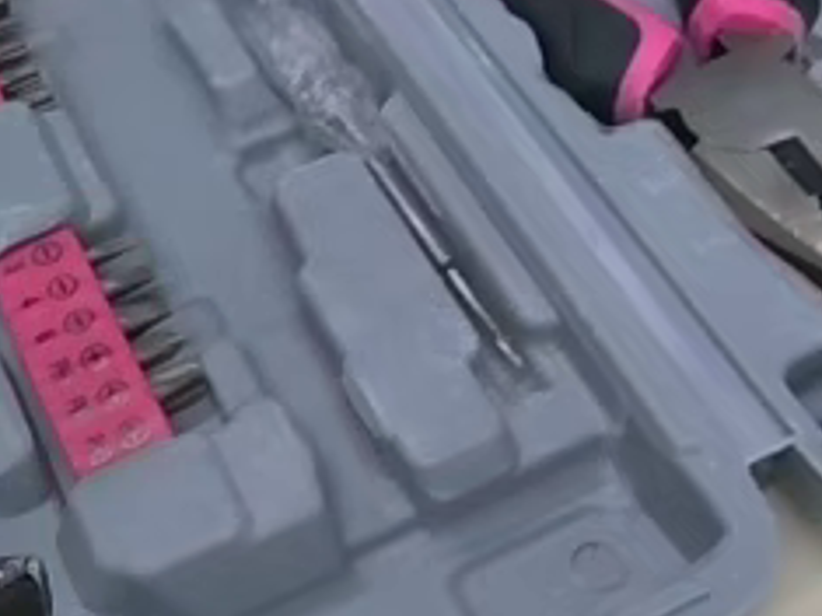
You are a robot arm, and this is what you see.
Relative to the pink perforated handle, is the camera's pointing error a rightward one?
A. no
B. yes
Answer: B
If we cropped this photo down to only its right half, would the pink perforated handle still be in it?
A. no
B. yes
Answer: A
